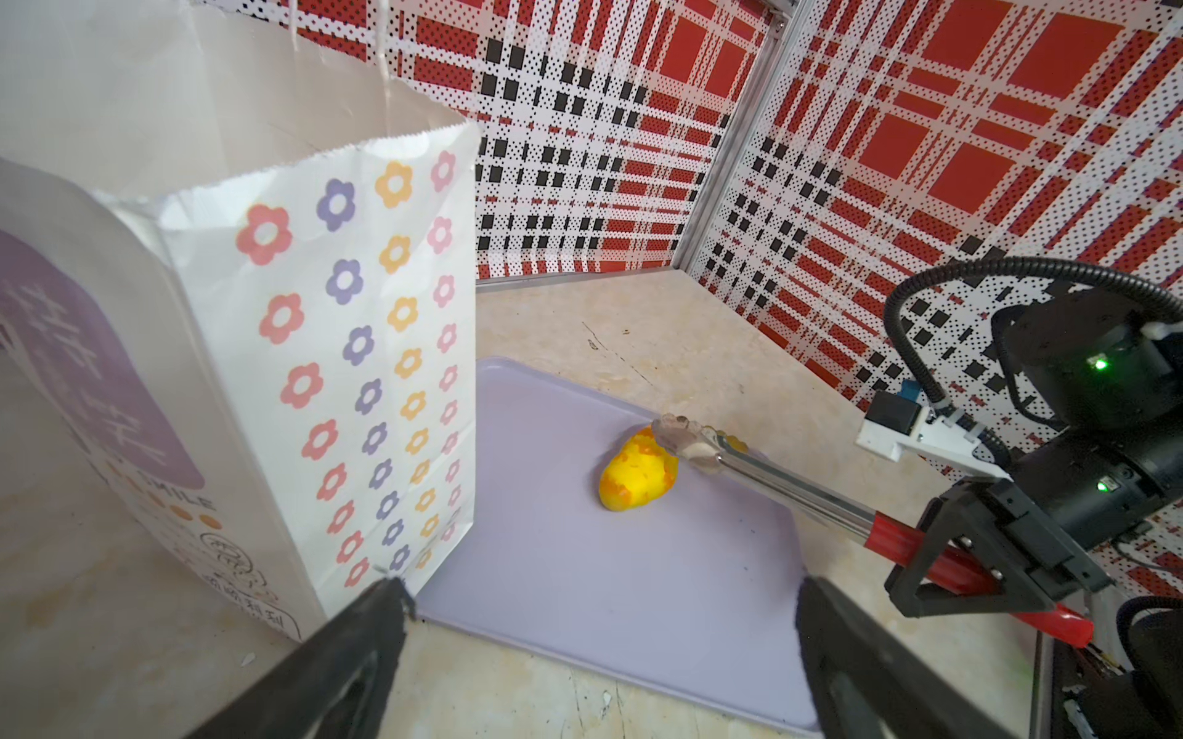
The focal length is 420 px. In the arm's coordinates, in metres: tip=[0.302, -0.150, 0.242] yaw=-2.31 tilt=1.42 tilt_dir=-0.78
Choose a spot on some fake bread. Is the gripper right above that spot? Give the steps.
Fake bread: pixel (638, 479)
Spot straight below the gripper: below the image
Offset right in the image ~ 0.096 m
Offset up in the image ~ 0.212 m
Image right, in the arm's axes = (cos(yaw), sin(yaw)) = (cos(-2.31), sin(-2.31)) = (-0.674, -0.739)
Image up, in the arm's axes = (-sin(yaw), cos(yaw)) = (0.739, -0.674)
Move = offset right * image right + offset up * image up = 0.096 * (-0.674, -0.739) + 0.212 * (0.739, -0.674) = (0.092, -0.214) m
Goal = tip + move = (0.302, -0.150) + (0.092, -0.214) = (0.394, -0.364) m
Length of the move = sqrt(0.092**2 + (-0.214)**2) = 0.233 m
Lined up (within 0.02 m)? 0.233 >= 0.02, so no
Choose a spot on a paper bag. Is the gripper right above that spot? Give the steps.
Paper bag: pixel (358, 287)
Spot straight below the gripper: below the image
Offset right in the image ~ -0.085 m
Offset up in the image ~ 0.080 m
Image right, in the arm's axes = (cos(yaw), sin(yaw)) = (cos(-2.31), sin(-2.31)) = (-0.674, -0.739)
Image up, in the arm's axes = (-sin(yaw), cos(yaw)) = (0.739, -0.674)
Move = offset right * image right + offset up * image up = -0.085 * (-0.674, -0.739) + 0.080 * (0.739, -0.674) = (0.116, 0.009) m
Goal = tip + move = (0.302, -0.150) + (0.116, 0.009) = (0.418, -0.141) m
Length of the move = sqrt(0.116**2 + 0.009**2) = 0.116 m
Lined up (within 0.02 m)? 0.116 >= 0.02, so no
